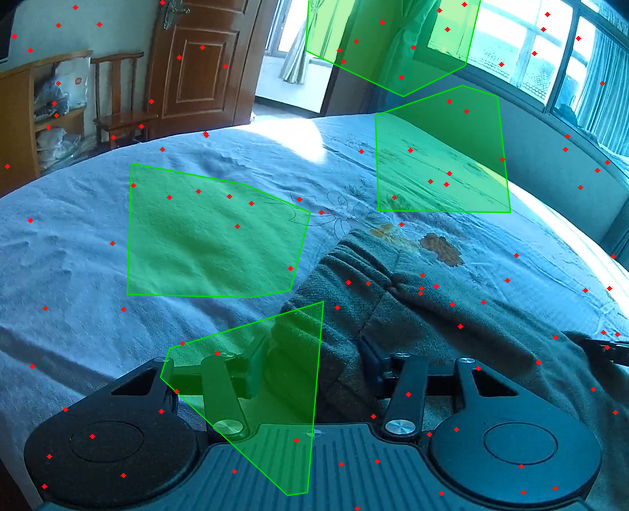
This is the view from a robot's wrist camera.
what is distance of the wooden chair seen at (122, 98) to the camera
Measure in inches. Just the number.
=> 46.9
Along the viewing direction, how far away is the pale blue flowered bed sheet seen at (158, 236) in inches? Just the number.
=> 8.3
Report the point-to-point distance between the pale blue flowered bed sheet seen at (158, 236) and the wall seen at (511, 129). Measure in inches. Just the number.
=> 66.8
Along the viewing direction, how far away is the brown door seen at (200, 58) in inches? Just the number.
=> 55.8
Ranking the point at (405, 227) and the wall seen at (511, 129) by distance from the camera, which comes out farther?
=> wall seen at (511, 129)
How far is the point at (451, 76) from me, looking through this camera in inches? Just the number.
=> 47.4
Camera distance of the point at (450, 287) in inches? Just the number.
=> 7.5
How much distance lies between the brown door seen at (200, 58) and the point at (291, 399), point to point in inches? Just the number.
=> 81.1
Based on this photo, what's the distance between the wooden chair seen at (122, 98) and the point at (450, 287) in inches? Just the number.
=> 72.9
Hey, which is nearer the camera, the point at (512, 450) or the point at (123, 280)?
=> point at (512, 450)
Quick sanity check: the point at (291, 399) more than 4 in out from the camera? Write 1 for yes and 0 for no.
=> 1
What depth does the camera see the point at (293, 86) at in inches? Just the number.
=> 117.3
